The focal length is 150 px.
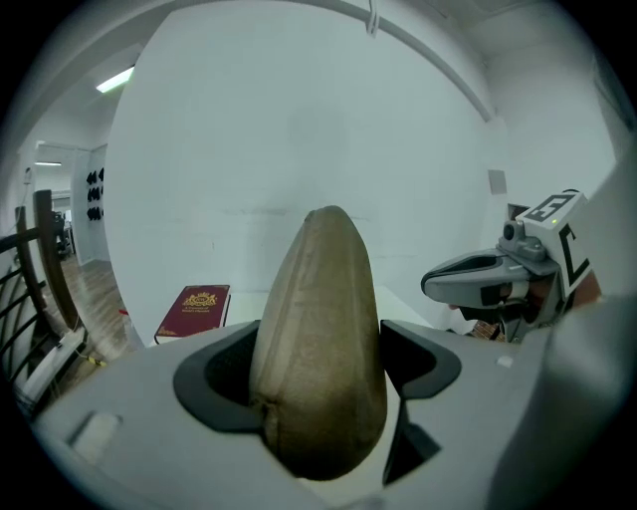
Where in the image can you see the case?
[323,340]

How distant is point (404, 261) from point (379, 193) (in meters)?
0.34

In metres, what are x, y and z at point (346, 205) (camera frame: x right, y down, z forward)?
(0.090, -0.164, 0.501)

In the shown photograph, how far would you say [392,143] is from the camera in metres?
0.47

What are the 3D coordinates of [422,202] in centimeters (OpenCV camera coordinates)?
(46.4, -23.1, 59.1)

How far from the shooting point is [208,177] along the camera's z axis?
0.36m

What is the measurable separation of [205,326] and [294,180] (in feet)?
1.48

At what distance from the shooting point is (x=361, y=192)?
19.71 inches

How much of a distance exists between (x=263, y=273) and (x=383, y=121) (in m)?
0.71

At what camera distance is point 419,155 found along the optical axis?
51.7cm

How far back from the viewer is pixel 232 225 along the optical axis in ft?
1.37

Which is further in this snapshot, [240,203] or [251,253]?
[251,253]

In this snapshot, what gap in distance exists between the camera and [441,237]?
2.294 feet

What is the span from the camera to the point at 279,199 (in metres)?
0.44

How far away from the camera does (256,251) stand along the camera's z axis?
18.10 inches

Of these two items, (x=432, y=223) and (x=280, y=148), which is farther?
(x=432, y=223)

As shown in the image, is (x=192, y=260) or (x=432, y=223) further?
(x=432, y=223)

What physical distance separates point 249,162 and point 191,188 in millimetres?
194
